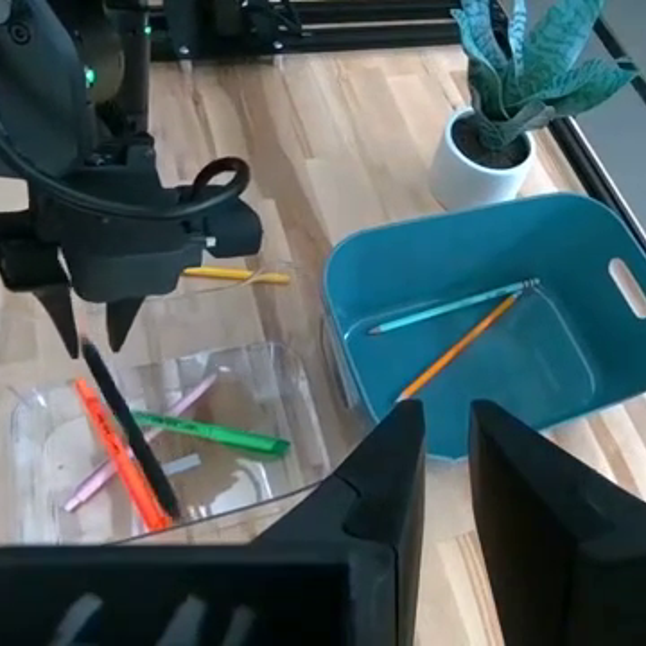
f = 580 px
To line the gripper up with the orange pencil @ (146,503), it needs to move 20 cm left.
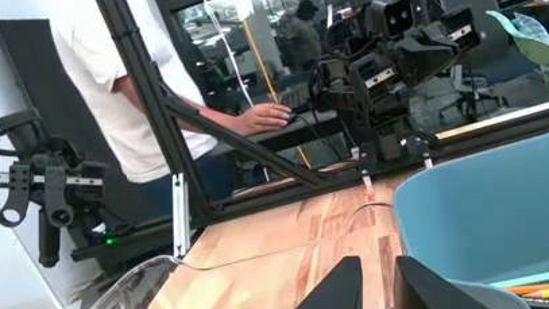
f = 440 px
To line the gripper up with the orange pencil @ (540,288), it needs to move 16 cm right.
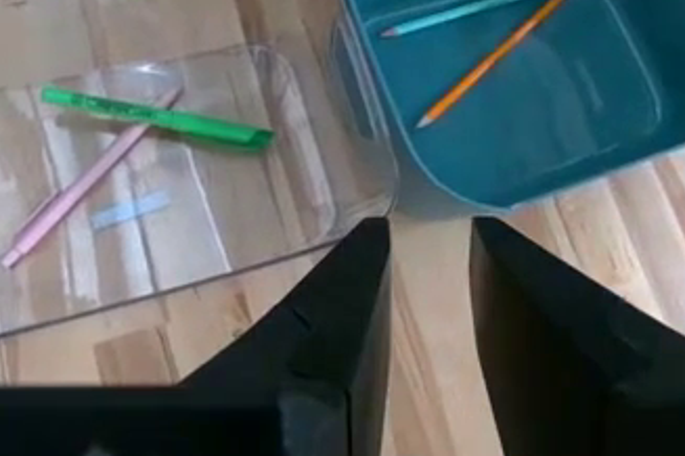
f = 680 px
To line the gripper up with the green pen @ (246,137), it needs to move 9 cm left.
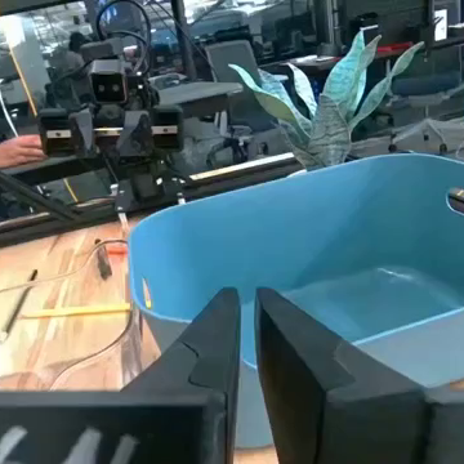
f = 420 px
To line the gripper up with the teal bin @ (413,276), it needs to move 19 cm right.
